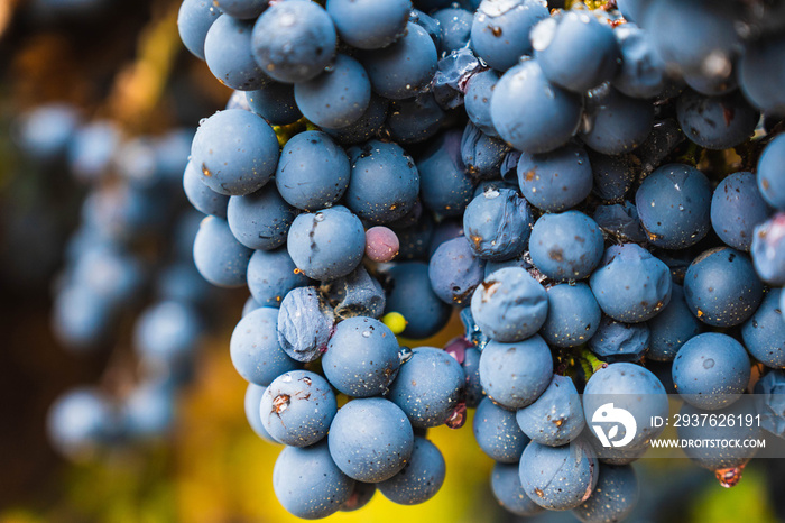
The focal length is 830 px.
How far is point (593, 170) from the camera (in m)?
0.14
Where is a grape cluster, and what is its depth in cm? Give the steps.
Position in the image: (120, 272)
Edges: (110, 120), (134, 440)
Span in the image = √((134 − 110)² + (440 − 120)²) = 321 px
Actual span ≈ 9.7 cm
Distance from the camera = focal length × actual span ÷ span in the image = 830 × 9.7 ÷ 321 = 25.1 cm
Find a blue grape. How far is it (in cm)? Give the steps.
Position in the image: (534, 110)
Edges: (499, 81), (569, 139)
Span in the image = √((569 − 499)² + (139 − 81)²) = 91 px
Actual span ≈ 1.3 cm
Distance from the camera = focal length × actual span ÷ span in the image = 830 × 1.3 ÷ 91 = 11.9 cm
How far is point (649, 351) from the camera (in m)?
0.14
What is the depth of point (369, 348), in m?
0.13
